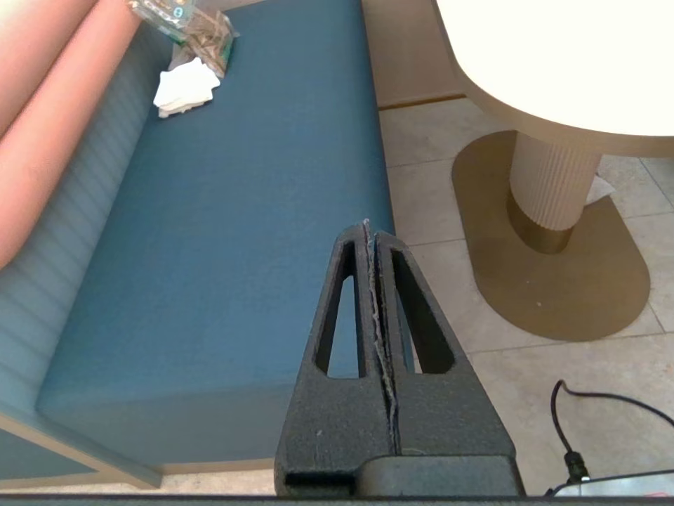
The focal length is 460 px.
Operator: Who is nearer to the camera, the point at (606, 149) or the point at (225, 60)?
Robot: the point at (606, 149)
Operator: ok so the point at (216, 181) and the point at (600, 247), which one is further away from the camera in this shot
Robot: the point at (600, 247)
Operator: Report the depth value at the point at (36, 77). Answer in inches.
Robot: 27.5 inches
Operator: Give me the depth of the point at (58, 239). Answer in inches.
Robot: 27.7 inches
